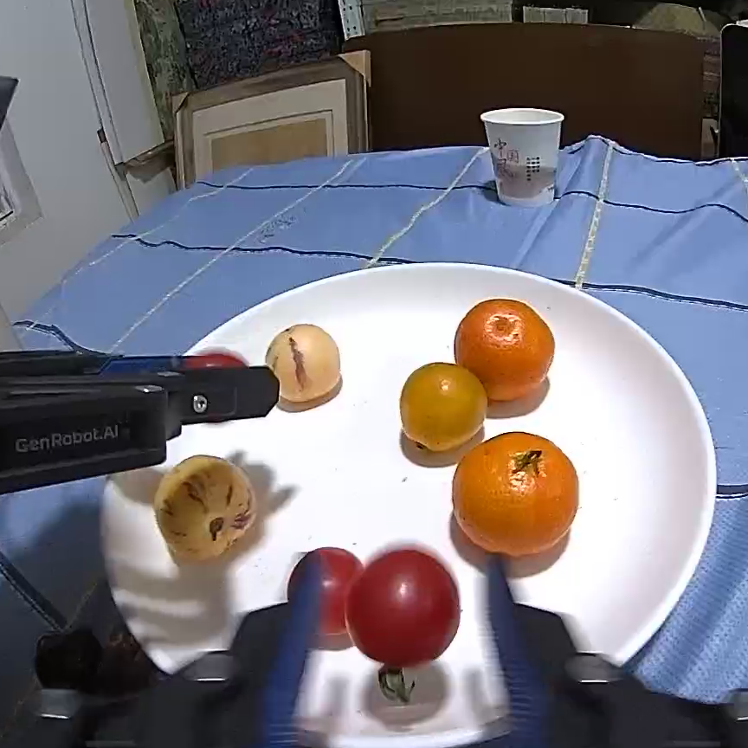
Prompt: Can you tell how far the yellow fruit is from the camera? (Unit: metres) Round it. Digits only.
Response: 0.22

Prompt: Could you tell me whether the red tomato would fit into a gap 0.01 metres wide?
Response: No.

